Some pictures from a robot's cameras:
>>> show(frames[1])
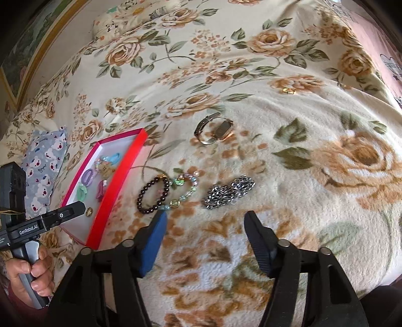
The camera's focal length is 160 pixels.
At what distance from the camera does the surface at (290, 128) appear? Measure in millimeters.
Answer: ~204 millimeters
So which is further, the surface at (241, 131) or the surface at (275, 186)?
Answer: the surface at (241, 131)
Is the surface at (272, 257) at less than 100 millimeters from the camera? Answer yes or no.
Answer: yes
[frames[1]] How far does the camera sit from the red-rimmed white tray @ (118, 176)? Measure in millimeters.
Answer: ~267 millimeters
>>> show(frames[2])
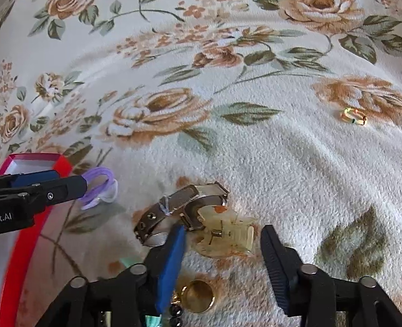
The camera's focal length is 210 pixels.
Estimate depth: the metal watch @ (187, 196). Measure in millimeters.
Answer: ~123 millimeters
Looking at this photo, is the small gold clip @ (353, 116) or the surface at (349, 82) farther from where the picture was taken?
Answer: the surface at (349, 82)
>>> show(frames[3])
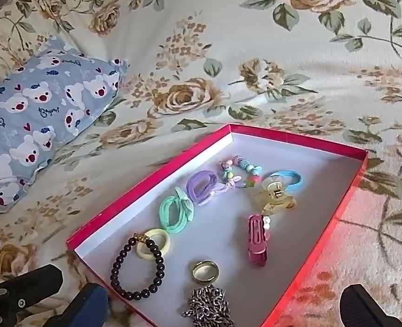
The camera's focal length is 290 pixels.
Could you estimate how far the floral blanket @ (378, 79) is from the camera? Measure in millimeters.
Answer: ~496 millimeters
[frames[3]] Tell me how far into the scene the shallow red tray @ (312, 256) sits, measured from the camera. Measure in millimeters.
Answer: ~199 millimeters
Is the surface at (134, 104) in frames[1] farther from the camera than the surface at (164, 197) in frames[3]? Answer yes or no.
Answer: yes
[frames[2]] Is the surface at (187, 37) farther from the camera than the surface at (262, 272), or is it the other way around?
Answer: the surface at (187, 37)
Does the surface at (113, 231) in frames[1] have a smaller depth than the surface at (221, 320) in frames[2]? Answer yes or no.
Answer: no
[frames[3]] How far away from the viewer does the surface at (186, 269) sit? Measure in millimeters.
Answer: ~243 millimeters
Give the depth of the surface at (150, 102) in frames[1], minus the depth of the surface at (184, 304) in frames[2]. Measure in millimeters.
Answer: 383 millimeters
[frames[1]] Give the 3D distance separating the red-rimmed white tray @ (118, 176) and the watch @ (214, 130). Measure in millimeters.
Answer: ~204 millimeters
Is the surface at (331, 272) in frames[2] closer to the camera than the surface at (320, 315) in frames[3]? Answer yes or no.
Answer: yes
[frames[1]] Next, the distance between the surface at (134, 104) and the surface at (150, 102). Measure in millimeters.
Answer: ~110 millimeters
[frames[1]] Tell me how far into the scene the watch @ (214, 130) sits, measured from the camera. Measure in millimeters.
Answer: ~274 millimeters
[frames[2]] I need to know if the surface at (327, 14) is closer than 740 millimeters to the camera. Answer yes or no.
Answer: yes
